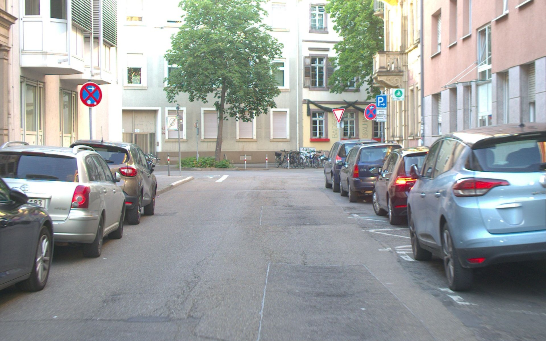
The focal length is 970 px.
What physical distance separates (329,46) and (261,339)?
62.7 metres

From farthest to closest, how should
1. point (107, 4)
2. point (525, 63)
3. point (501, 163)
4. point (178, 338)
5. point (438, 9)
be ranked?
point (438, 9)
point (107, 4)
point (525, 63)
point (501, 163)
point (178, 338)

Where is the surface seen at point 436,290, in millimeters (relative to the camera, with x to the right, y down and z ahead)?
(1716, 1276, 10115)

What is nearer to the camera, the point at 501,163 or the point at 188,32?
the point at 501,163

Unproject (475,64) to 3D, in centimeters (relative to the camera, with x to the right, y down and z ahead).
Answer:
(581, -292, 2777)

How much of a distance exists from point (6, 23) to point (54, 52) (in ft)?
8.77

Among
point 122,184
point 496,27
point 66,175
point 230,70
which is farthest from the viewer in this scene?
point 230,70

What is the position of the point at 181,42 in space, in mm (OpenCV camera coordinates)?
(-6036, -8260, 65128)

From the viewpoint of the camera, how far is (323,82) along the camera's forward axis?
69949 millimetres

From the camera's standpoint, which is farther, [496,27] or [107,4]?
[107,4]

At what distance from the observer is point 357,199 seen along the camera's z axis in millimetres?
26622

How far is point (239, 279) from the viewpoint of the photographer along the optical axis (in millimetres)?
10749

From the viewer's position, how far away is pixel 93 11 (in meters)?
26.6

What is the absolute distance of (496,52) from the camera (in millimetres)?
25439

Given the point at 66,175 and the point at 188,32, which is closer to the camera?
the point at 66,175

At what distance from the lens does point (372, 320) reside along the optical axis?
329 inches

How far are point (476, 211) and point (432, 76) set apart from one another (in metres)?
26.6

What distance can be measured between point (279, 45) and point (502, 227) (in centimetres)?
5186

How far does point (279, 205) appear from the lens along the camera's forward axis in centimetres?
2377

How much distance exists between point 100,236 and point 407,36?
103ft

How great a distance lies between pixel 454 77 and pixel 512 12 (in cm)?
717

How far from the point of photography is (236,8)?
59.2 metres

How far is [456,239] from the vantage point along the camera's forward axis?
10010mm
